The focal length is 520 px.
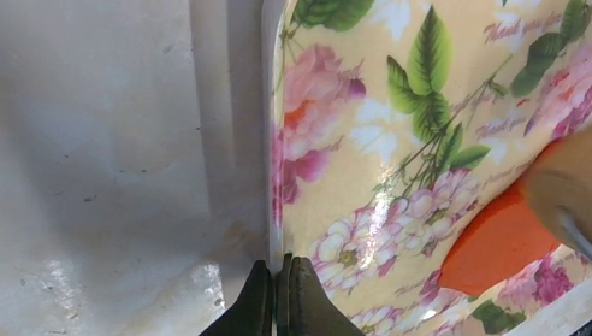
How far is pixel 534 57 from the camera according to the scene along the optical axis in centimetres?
17.1

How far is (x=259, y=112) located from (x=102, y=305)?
0.204ft

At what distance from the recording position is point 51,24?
8.9 cm

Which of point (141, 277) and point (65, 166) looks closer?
point (65, 166)

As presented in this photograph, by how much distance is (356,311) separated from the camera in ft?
0.634

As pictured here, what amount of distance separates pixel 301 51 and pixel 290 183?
3.6 centimetres

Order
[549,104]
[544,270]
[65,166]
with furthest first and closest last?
1. [544,270]
2. [549,104]
3. [65,166]

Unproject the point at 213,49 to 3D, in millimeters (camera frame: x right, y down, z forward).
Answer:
(-17, -24, 109)

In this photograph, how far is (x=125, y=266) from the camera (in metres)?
0.125

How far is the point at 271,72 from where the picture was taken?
11.2 cm

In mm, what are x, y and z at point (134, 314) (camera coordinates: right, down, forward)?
(-43, 39, 136)

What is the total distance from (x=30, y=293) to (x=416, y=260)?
0.136 meters

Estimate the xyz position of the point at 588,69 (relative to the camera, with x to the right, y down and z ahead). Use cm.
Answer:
(10.7, -3.6, 19.4)

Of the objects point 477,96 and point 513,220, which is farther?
point 513,220

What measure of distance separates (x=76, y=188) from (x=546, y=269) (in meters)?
0.270

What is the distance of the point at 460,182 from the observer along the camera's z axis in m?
0.185

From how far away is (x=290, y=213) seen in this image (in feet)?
0.472

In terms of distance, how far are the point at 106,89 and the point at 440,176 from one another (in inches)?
4.54

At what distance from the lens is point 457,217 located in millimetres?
198

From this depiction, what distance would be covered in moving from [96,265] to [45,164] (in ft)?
0.101

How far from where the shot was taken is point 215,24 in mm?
107

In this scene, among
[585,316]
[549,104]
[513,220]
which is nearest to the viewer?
[549,104]

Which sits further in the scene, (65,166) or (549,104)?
(549,104)
